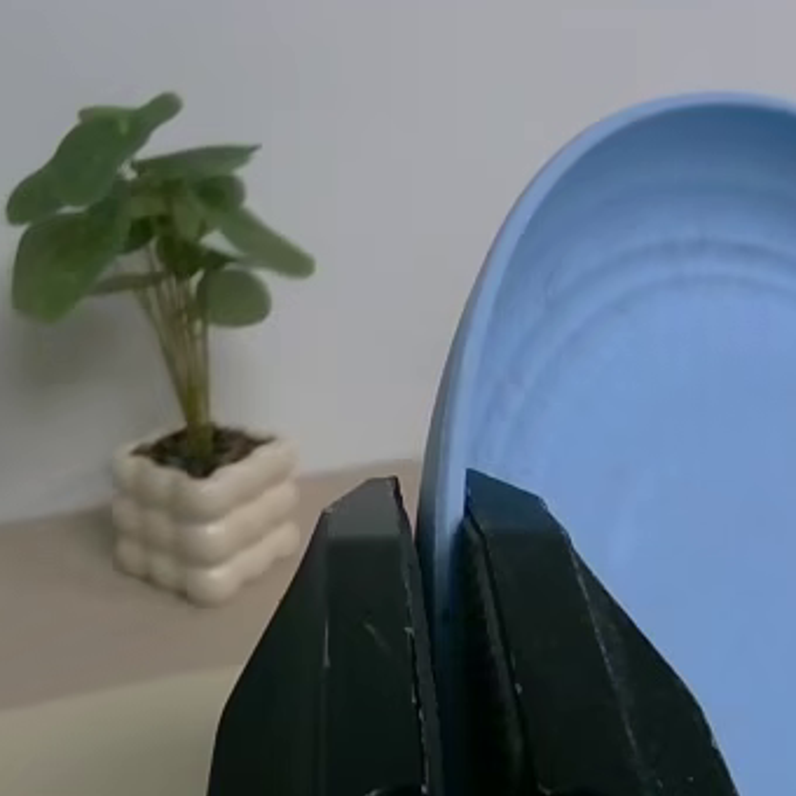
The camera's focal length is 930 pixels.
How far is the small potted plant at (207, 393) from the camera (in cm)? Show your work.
Actual size ≈ 27.4 cm
Opposite edges: (92, 109), (275, 560)
Apparent size = √((275 - 92)² + (560 - 109)²) = 487 px
Depth = focal length × actual size / apparent size = 930 × 27.4 / 487 = 52.3 cm
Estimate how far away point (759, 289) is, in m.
0.167
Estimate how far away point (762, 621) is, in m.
0.135
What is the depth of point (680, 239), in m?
0.157
